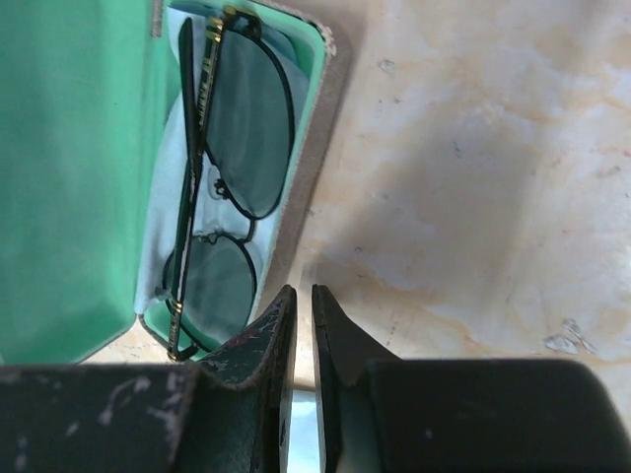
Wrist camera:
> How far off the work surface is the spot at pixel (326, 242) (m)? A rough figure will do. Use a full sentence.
Relative to the work surface, the height of the spot at pixel (326, 242) is 0.00 m.
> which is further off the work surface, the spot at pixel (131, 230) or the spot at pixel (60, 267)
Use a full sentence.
The one that's higher is the spot at pixel (60, 267).
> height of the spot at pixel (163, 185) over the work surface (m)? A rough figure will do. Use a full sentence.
Relative to the work surface, the height of the spot at pixel (163, 185) is 0.02 m.
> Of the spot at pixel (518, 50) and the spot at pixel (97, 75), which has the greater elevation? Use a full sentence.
The one that's higher is the spot at pixel (97, 75).
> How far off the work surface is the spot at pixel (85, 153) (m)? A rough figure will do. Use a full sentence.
Relative to the work surface, the height of the spot at pixel (85, 153) is 0.04 m.
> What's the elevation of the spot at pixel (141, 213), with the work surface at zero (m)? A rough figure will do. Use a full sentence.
Relative to the work surface, the height of the spot at pixel (141, 213) is 0.02 m.
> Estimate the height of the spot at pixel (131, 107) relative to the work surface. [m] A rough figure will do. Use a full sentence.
Measured up from the work surface, the spot at pixel (131, 107) is at 0.02 m.
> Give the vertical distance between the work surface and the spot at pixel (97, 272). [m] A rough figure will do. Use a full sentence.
Relative to the work surface, the height of the spot at pixel (97, 272) is 0.04 m.
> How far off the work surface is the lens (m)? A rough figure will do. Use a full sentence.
The camera is 0.12 m above the work surface.
